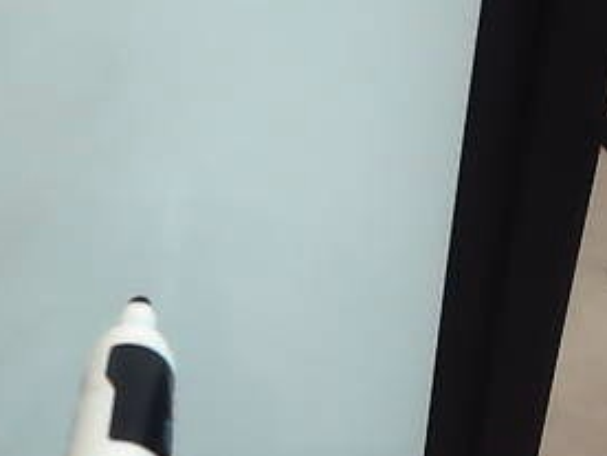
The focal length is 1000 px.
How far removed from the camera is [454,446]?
1.233 feet

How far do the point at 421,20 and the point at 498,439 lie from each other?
6.06 inches

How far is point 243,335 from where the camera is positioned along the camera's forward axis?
0.348 m

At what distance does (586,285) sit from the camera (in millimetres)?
1692

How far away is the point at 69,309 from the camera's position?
13.29 inches

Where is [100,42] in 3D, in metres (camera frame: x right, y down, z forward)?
(-0.060, -0.055, 0.290)

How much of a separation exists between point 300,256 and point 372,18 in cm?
8.4

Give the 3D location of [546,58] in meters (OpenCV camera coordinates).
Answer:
(0.067, -0.047, 0.288)

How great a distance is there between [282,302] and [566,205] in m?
0.096

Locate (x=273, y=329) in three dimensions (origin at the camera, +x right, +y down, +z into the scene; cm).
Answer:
(-1.0, 3.5, 34.8)

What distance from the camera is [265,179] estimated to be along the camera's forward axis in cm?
31.8

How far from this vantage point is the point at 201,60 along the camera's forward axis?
0.296m

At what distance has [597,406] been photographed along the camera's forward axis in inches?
56.70

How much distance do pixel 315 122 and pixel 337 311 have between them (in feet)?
0.236

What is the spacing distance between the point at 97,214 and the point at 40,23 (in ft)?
0.218

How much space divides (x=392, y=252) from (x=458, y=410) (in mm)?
70

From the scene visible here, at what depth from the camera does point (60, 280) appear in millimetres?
332

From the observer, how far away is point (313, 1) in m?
0.289
